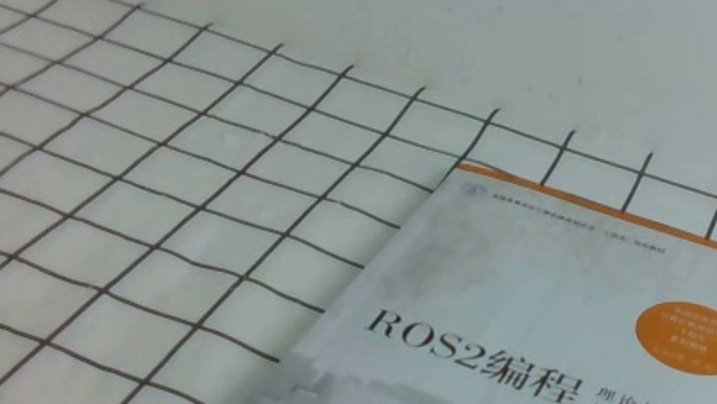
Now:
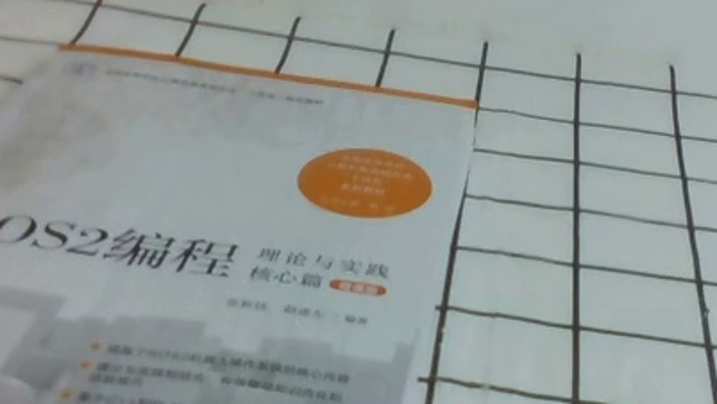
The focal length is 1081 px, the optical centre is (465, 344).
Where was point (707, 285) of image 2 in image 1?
out of view
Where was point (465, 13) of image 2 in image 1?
out of view
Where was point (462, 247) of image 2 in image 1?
out of view
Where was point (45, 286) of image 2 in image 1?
[437, 390]
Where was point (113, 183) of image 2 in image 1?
[492, 304]
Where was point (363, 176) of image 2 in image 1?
[690, 330]
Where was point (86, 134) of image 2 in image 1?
[474, 254]
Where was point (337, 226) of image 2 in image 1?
[663, 376]
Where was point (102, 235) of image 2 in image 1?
[481, 351]
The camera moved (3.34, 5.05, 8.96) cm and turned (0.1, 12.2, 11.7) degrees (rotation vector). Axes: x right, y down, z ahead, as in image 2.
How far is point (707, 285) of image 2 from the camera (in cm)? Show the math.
In image 1: out of view, so can't triangulate
Depth by eye ≈ 42.9 cm
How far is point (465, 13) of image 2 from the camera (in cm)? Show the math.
In image 1: out of view, so can't triangulate
Depth by eye ≈ 56.5 cm
